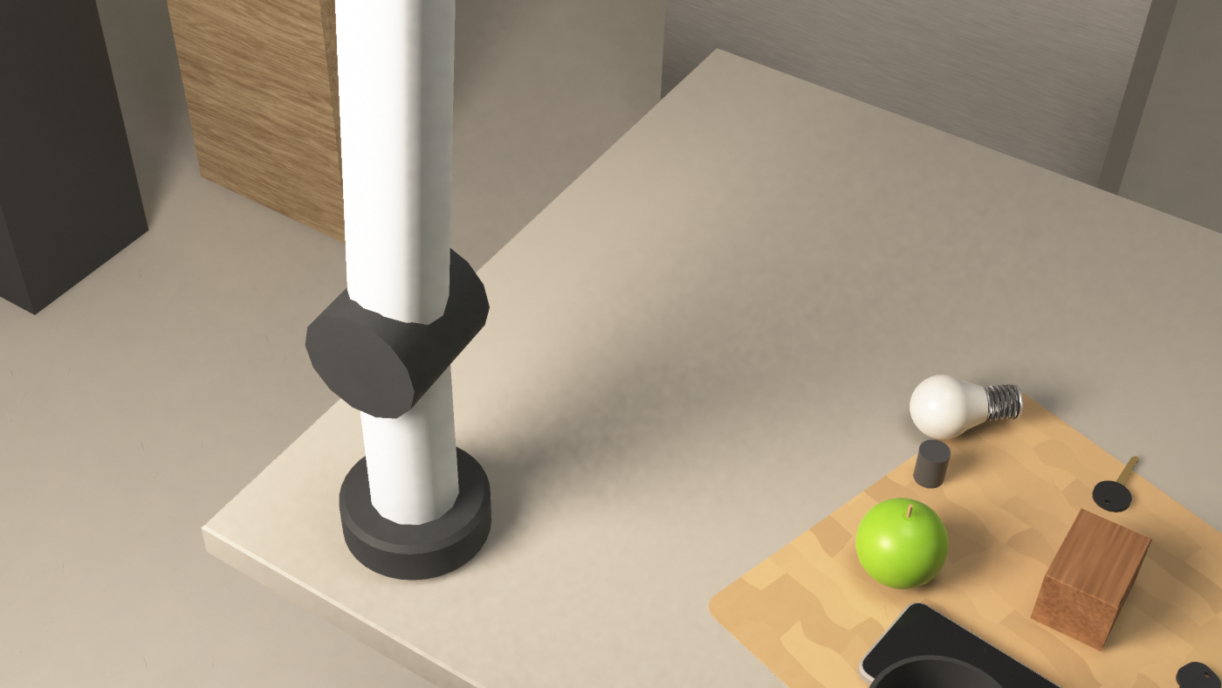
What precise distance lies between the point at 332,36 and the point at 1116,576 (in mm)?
1532

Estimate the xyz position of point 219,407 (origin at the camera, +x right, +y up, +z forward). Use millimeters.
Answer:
(-547, -88, 2233)

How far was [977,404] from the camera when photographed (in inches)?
44.33

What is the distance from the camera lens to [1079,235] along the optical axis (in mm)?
1318

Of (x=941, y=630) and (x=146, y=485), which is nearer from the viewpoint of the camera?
(x=941, y=630)

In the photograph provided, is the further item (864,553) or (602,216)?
(602,216)

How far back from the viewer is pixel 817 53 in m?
2.296

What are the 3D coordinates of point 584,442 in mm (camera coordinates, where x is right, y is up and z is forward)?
(-19, -70, 1140)

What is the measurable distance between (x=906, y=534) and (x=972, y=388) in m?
0.161

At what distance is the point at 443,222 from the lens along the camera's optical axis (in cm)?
87.7

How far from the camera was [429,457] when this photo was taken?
3.274 feet

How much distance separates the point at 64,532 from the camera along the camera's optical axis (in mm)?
2068

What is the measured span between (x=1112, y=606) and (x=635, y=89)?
1.937 m

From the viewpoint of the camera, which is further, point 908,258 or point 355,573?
point 908,258

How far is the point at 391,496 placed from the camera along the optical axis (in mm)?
1020

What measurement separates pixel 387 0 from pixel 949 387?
53.9 cm

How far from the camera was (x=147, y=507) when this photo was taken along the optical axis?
210.0 cm
